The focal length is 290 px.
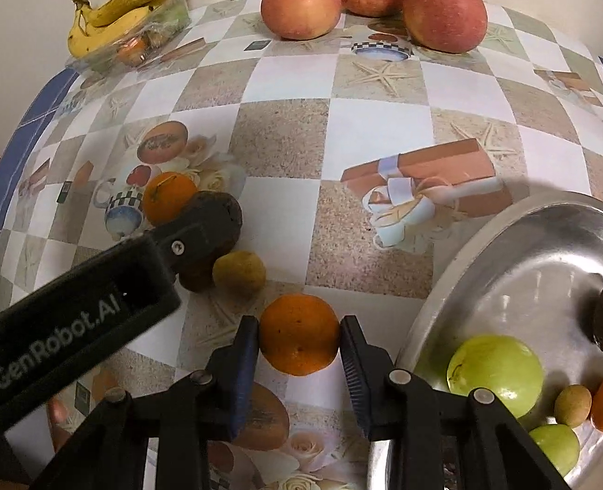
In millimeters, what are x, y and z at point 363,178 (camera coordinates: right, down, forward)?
(35, -38, 156)

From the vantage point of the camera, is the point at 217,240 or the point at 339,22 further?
the point at 339,22

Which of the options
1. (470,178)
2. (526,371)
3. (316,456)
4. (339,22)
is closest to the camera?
(526,371)

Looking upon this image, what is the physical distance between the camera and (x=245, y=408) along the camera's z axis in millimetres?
78

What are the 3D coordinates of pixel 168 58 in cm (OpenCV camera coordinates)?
(-15.0, -21.5, 25.0)

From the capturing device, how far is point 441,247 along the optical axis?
13.9cm

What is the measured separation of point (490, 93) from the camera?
15.7 cm

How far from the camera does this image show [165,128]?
7.96 inches

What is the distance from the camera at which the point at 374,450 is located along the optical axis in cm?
8.8

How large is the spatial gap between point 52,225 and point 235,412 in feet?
0.909

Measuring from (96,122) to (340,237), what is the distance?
11.58 inches

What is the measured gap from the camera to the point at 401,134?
0.516 ft

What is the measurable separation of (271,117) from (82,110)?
0.291m

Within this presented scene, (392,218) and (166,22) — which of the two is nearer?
(392,218)

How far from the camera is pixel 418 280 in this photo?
137mm

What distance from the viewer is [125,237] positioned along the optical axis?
0.180m

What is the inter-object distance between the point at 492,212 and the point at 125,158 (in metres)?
0.273

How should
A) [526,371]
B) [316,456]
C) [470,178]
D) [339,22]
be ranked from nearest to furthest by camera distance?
[526,371], [316,456], [470,178], [339,22]

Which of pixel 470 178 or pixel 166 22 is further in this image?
pixel 166 22

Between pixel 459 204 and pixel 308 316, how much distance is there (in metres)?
0.104

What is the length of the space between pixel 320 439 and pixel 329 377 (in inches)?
1.34

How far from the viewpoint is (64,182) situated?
21.9cm

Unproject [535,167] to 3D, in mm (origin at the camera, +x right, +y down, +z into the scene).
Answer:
(150, -50, 133)
